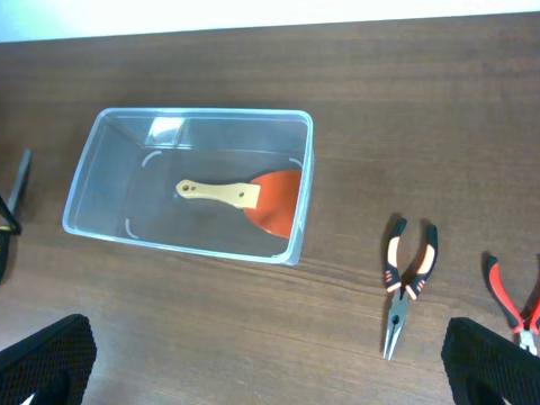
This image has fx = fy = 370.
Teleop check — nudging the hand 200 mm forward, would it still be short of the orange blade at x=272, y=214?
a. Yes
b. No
a.

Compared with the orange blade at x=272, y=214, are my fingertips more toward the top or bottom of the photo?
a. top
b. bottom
b.

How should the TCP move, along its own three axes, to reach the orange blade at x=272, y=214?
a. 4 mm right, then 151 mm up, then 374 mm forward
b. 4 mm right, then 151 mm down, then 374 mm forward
b.

